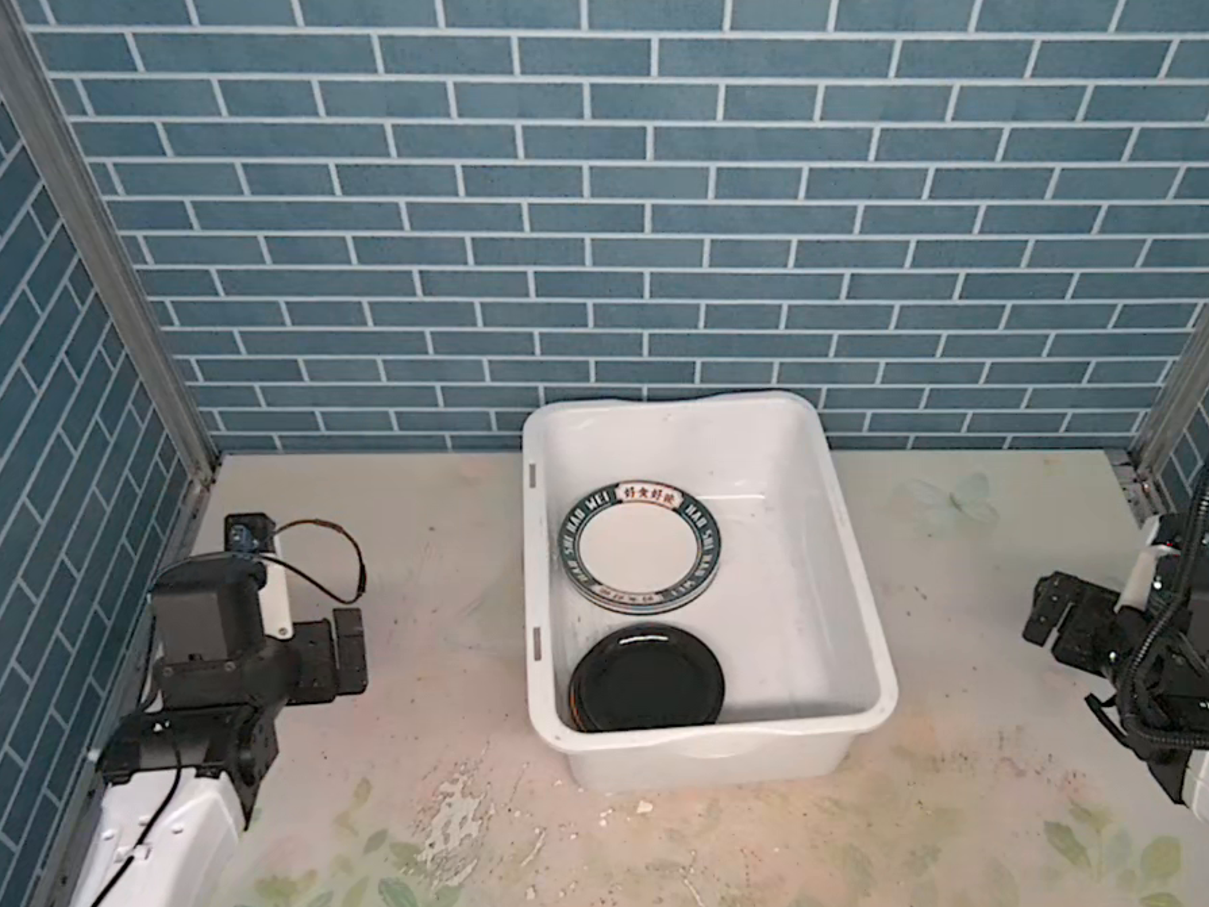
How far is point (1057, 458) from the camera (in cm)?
125.1
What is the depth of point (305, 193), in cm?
99.9
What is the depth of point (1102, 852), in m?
0.92
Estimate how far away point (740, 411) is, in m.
1.11
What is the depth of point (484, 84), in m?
0.92
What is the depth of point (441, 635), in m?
1.06
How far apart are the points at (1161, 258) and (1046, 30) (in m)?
0.30
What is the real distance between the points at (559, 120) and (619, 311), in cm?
22.1
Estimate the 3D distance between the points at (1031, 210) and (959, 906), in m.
0.68
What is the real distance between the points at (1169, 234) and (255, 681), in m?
0.98
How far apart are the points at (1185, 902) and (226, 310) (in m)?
1.14
